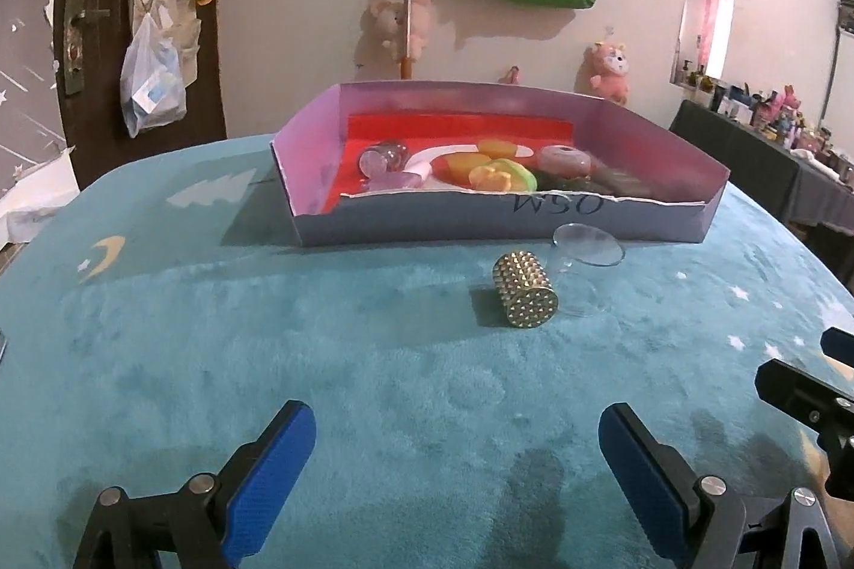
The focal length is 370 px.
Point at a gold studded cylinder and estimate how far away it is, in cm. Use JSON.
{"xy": [526, 292], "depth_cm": 16.2}
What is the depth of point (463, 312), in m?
0.180
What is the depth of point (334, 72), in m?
1.053
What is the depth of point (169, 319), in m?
0.158
